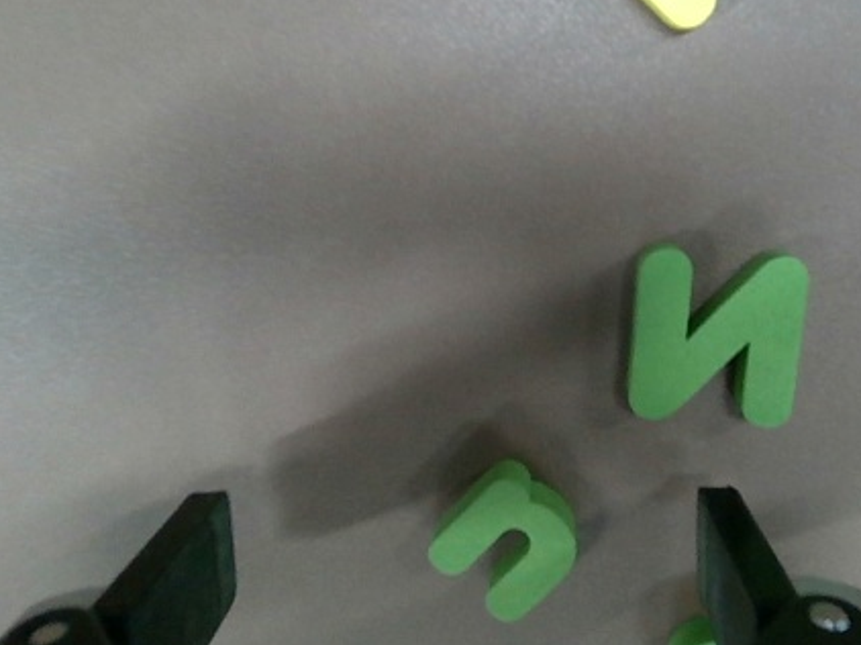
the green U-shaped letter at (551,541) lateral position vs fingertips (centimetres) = right by 1.7
